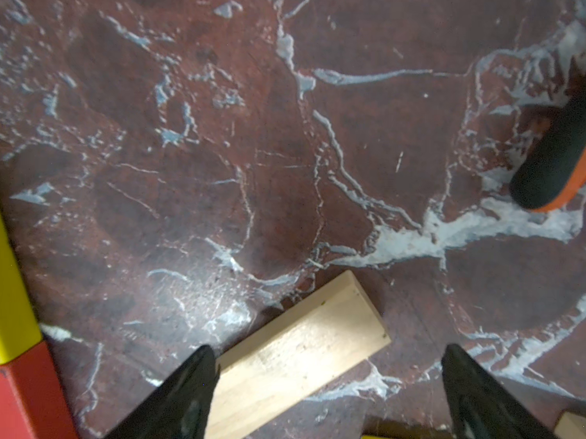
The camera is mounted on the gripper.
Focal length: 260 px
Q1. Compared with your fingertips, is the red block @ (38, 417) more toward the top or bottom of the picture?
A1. The red block @ (38, 417) is nearer the bottom of the picture than the fingertips.

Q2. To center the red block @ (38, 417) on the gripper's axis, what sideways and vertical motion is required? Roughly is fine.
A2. Just 5 inches left and 1 inch down.

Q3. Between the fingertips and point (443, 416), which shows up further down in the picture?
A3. In the picture, point (443, 416) appears further down.

